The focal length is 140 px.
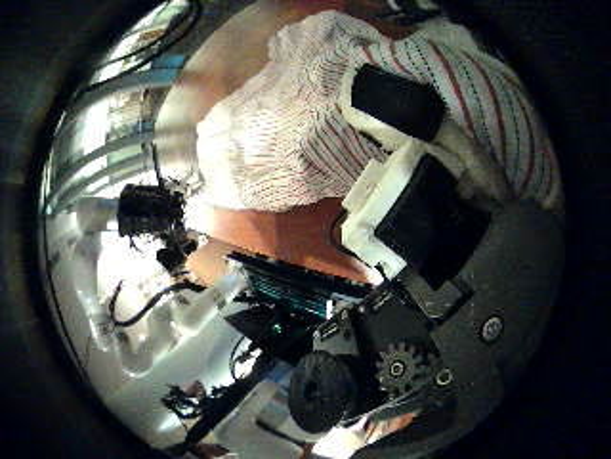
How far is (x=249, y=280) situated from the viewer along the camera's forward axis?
20.91 inches

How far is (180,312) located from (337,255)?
52.5 cm

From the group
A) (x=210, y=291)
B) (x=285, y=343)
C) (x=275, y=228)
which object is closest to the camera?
(x=275, y=228)

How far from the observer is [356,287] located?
33.1cm

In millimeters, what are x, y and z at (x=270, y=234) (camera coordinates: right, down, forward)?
(-61, 17, 284)

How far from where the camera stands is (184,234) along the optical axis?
0.952ft

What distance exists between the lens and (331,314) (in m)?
0.365

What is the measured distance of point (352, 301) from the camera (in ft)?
1.022

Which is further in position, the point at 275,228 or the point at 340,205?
the point at 275,228

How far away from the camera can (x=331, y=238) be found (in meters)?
0.217

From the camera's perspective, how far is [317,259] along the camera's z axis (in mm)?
248

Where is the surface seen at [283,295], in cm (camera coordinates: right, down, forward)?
(-5.9, 23.8, 46.4)

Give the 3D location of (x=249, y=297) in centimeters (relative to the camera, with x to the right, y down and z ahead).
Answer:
(-22.4, 31.1, 56.9)

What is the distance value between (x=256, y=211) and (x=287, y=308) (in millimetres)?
403

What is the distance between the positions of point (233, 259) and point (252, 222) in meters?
0.322

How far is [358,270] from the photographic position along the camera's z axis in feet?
0.708

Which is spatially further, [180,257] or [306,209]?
[180,257]

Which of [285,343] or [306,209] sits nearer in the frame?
[306,209]

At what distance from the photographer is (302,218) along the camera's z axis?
22.9cm

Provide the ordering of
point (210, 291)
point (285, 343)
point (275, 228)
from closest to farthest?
point (275, 228), point (285, 343), point (210, 291)

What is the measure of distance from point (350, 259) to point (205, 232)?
0.501 m

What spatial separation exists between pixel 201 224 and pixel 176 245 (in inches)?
8.45

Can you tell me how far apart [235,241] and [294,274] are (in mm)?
195
